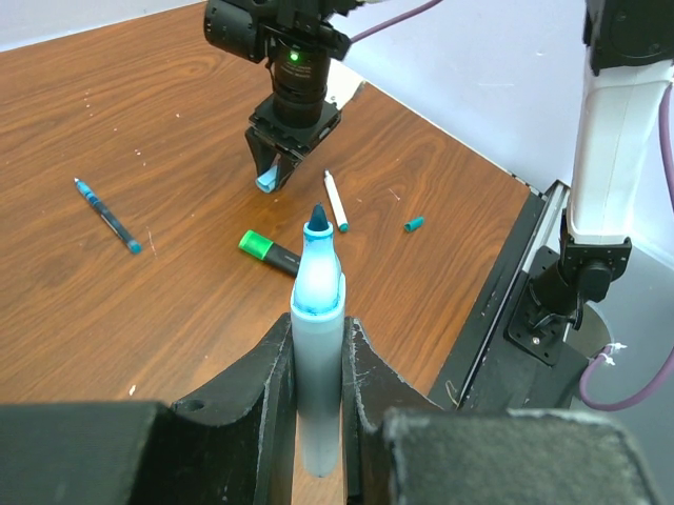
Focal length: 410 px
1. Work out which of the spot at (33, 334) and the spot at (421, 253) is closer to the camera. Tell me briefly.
Closer: the spot at (33, 334)
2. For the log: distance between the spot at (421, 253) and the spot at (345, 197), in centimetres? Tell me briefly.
Best guess: 13.0 cm.
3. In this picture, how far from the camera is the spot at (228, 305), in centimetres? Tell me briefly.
Maybe 42.8 cm.
